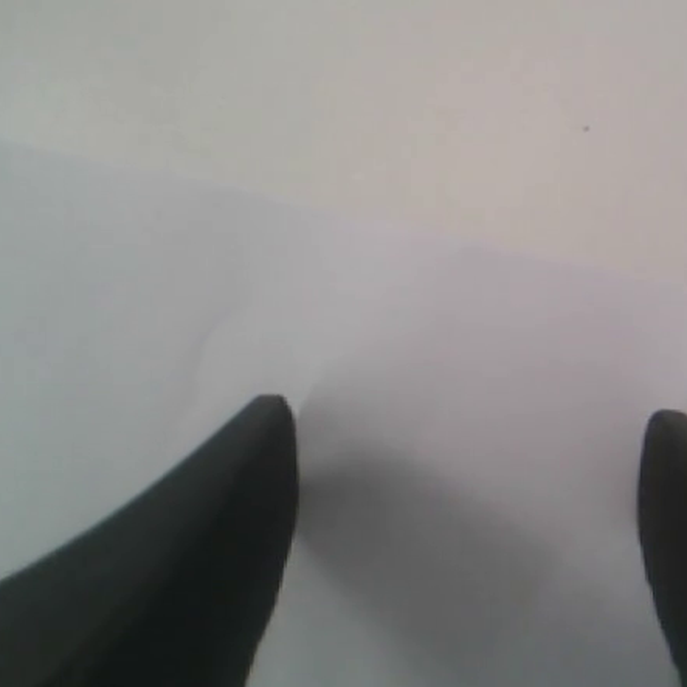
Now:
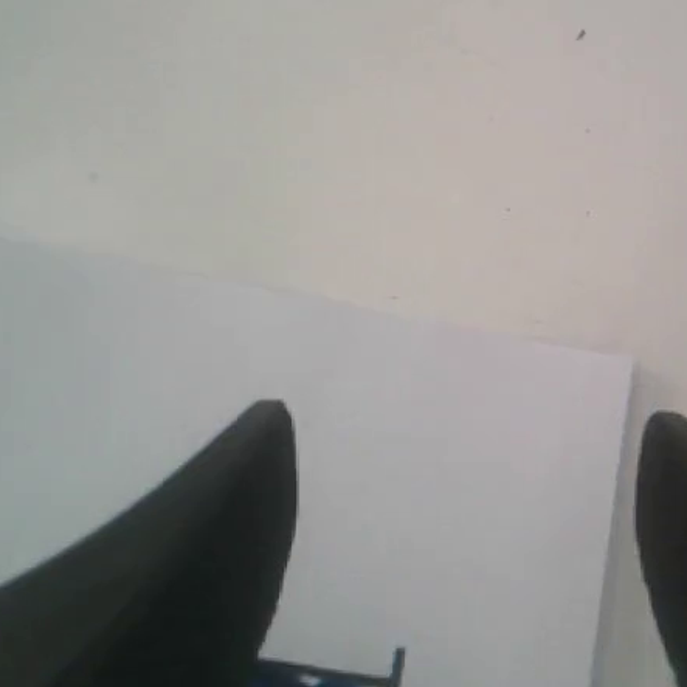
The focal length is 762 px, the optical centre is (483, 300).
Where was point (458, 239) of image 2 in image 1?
[489, 76]
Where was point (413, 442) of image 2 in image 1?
[383, 411]
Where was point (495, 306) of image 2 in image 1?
[541, 195]
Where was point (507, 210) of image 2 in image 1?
[577, 34]
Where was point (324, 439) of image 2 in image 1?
[233, 392]
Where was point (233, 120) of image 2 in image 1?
out of view
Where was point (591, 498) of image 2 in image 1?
hidden
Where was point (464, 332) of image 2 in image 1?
[485, 235]
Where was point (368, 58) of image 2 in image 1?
out of view
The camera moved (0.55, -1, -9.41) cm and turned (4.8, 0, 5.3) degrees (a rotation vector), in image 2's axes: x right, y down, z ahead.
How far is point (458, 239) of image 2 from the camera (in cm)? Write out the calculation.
In image 1: (489, 76)
Lens distortion: small
With the camera's turn undone = (489, 76) rotated by (-4.8, 0, -5.3) degrees = (471, 144)
Shift in y = 144 - 239 = -95 px
Pixels from centre = 144 - 300 = -156 px
Depth = (focal length · move down - pixels from centre · move ahead) / shift = (762 · (-1) - (-156) · (-9.41)) / (-95) = (-762 - 1467.96) / (-95) = -2229.96 / (-95) = 23.5 cm
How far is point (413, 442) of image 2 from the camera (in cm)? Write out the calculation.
In image 1: (383, 411)
Lens distortion: small
With the camera's turn undone = (383, 411) rotated by (-4.8, 0, -5.3) degrees = (395, 486)
Shift in y = 486 - 442 = 44 px
Pixels from centre = 486 - 300 = 186 px
Depth = (focal length · move down - pixels from centre · move ahead) / shift = (762 · (-1) - 186 · (-9.41)) / 44 = (-762 - (-1750.26)) / 44 = 988.26 / 44 = 22.5 cm
